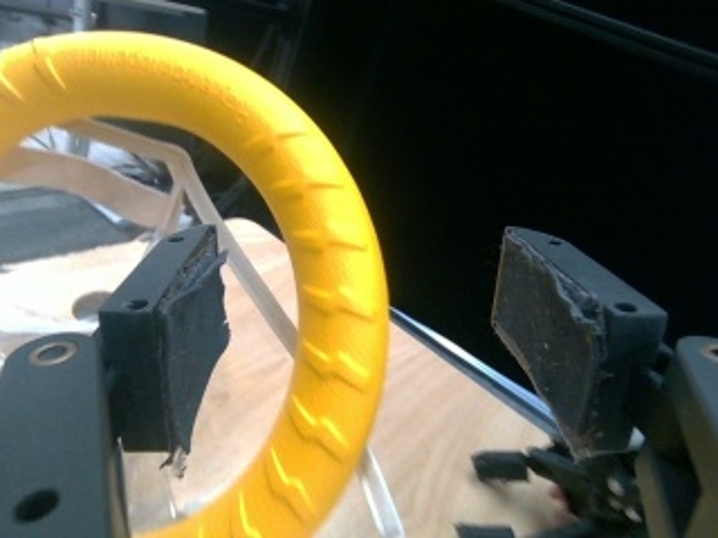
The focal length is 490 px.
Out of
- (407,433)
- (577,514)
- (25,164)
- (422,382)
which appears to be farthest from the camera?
(422,382)

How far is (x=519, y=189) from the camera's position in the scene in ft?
3.759

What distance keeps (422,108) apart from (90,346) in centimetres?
123.3

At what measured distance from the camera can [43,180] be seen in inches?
11.15

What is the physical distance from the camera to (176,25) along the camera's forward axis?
156.7 cm

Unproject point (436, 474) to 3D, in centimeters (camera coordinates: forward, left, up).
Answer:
(39.4, -6.1, -16.5)

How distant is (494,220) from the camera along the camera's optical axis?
1195 millimetres

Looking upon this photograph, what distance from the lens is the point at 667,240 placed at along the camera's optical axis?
1.020 m

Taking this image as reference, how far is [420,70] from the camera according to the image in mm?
1195

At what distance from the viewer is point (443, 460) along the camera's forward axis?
1.341 feet

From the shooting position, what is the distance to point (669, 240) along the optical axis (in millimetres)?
1019

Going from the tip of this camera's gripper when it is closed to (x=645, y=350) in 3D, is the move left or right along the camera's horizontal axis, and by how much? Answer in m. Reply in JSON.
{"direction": "right", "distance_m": 0.047}

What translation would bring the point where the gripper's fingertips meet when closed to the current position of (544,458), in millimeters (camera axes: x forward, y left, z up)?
(266, -140, -147)

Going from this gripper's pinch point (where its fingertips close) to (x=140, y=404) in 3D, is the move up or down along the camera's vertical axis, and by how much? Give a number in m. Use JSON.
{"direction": "down", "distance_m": 0.027}

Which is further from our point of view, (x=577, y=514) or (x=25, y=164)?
(x=577, y=514)

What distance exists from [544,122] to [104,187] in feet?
3.300

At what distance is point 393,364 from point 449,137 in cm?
84.3

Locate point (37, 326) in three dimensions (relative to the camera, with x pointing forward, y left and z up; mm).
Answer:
(364, 252, -45)

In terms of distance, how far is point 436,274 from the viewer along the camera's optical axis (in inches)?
51.54

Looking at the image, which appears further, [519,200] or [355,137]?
[355,137]

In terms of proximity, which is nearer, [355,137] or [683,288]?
[683,288]

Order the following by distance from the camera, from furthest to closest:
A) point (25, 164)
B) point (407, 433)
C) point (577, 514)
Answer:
point (407, 433) → point (577, 514) → point (25, 164)

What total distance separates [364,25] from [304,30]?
0.182m

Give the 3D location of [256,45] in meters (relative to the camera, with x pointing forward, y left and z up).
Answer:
(1.430, 0.305, 0.665)

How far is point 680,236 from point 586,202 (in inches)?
7.30

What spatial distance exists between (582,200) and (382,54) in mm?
599

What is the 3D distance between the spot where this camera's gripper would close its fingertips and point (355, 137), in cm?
127.9
